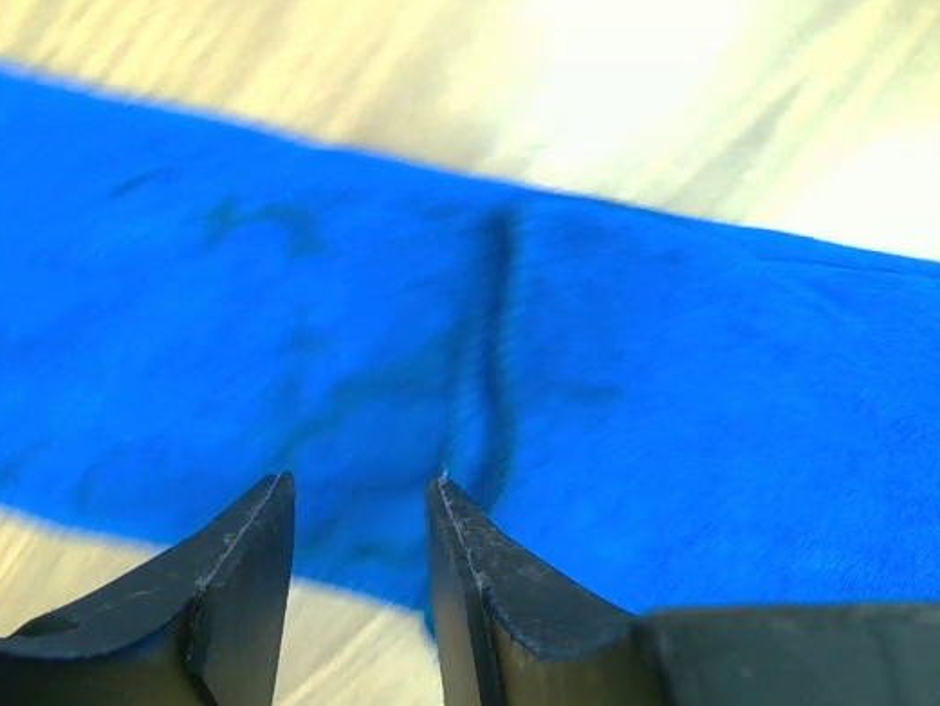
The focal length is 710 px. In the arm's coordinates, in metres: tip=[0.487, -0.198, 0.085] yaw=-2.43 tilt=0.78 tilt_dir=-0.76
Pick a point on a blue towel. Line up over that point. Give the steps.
Blue towel: pixel (94, 313)
Spot straight below the gripper: (385, 445)
Error right in the picture ≈ -0.085 m
Error up in the picture ≈ 0.039 m
Picture right, in the arm's axes = (cos(yaw), sin(yaw)) = (cos(-2.43), sin(-2.43)) = (-0.757, -0.653)
Picture up, in the arm's axes = (-sin(yaw), cos(yaw)) = (0.653, -0.757)
Move = error right × picture right + error up × picture up = -0.085 × (-0.757, -0.653) + 0.039 × (0.653, -0.757) = (0.090, 0.026) m
Target = tip + move = (0.487, -0.198) + (0.090, 0.026) = (0.577, -0.172) m
Distance to move = √(0.090² + 0.026²) = 0.094 m
Lined up before moving (within 0.02 m)? 0.094 ≥ 0.02, so no
